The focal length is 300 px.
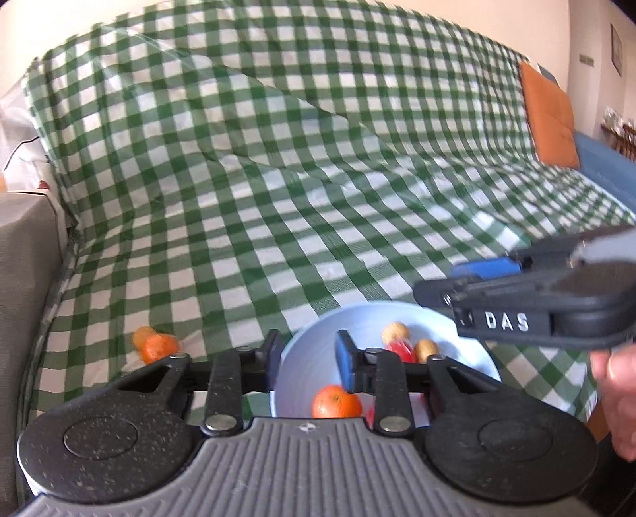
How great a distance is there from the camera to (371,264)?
0.379m

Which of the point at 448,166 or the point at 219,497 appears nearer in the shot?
the point at 219,497

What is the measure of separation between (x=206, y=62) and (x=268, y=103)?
0.150 m

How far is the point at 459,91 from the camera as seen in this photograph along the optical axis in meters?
0.641

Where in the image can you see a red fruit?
(400, 350)

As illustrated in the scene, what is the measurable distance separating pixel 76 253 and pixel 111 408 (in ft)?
1.597

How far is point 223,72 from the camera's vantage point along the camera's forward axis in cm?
44.4

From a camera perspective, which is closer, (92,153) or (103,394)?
(103,394)

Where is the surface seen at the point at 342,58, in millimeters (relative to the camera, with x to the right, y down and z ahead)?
(69, -445, 522)

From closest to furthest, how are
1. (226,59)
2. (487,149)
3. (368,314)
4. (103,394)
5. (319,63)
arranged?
(103,394)
(368,314)
(226,59)
(319,63)
(487,149)

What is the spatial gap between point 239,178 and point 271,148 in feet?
0.294

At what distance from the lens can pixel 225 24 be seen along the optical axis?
41.1 cm

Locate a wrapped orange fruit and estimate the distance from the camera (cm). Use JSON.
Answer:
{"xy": [156, 347], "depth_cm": 23.5}

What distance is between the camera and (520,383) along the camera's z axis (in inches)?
8.92

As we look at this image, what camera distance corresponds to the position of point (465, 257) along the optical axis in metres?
0.393

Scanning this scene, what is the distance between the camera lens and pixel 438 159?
2.035 feet

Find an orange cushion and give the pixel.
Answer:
(550, 115)

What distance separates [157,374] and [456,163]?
0.736 meters

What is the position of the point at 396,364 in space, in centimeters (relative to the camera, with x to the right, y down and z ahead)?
(2.8, 3.3, 9.1)

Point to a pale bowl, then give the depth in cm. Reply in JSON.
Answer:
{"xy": [306, 358], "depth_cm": 25.1}

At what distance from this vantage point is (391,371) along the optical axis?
8.6 cm
